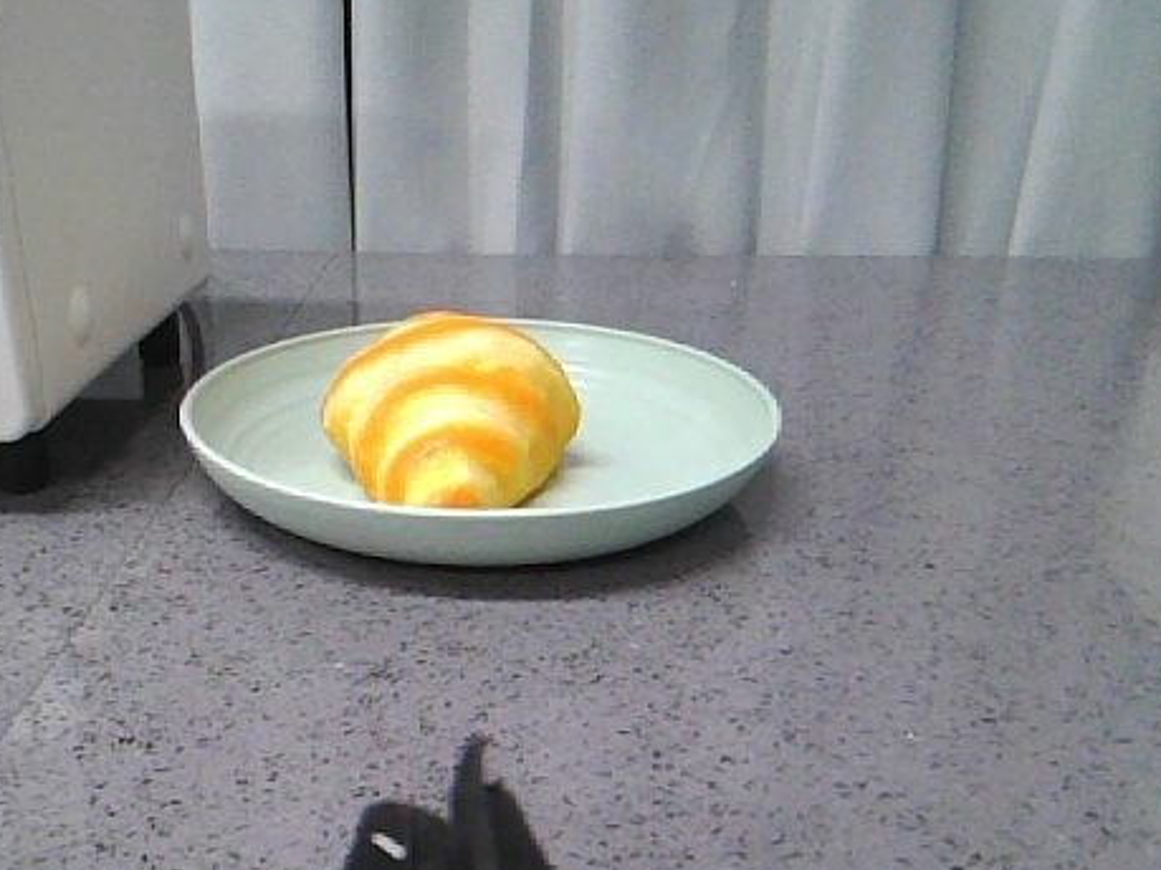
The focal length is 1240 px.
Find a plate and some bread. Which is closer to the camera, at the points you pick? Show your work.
Plate: at (676, 423), depth: about 44.5 cm
Bread: at (454, 410), depth: about 37.3 cm
Depths: 37.3 < 44.5
Answer: bread
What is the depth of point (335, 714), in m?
0.295
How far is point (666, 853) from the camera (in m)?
0.249
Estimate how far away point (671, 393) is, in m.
0.460
